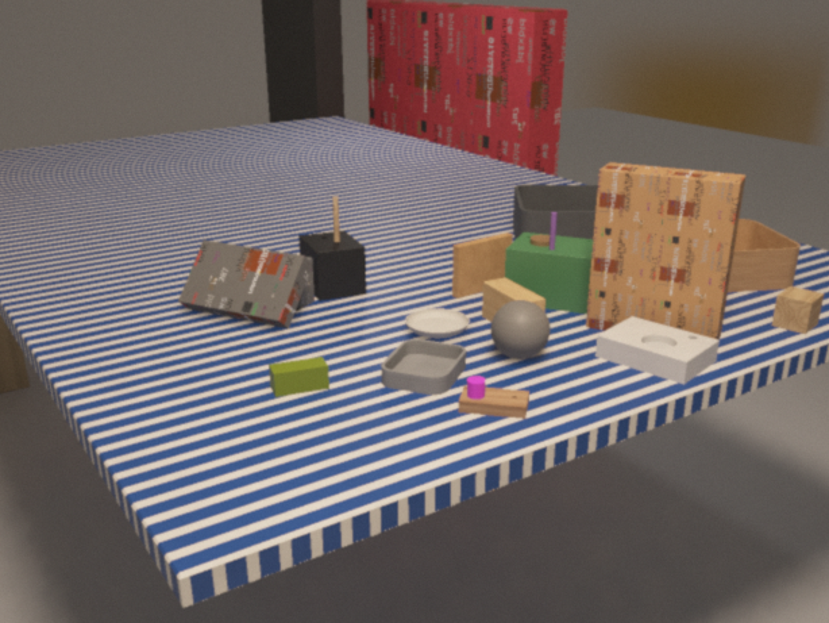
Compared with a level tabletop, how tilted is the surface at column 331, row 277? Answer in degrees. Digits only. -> 90
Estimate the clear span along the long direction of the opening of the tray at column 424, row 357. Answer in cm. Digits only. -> 8.4
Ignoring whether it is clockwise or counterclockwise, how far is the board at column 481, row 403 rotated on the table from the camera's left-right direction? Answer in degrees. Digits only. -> 12
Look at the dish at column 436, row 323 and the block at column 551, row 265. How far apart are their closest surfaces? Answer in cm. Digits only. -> 9.0
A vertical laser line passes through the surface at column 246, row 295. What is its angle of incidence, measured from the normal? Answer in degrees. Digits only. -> 47
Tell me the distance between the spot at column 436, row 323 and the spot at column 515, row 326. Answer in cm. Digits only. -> 15.4
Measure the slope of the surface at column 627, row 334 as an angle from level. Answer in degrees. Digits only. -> 0
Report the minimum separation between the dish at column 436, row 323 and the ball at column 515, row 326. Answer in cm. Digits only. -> 5.4
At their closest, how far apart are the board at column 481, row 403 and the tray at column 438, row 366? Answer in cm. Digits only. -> 2.0
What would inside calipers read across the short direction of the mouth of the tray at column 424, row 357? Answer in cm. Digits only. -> 6.8
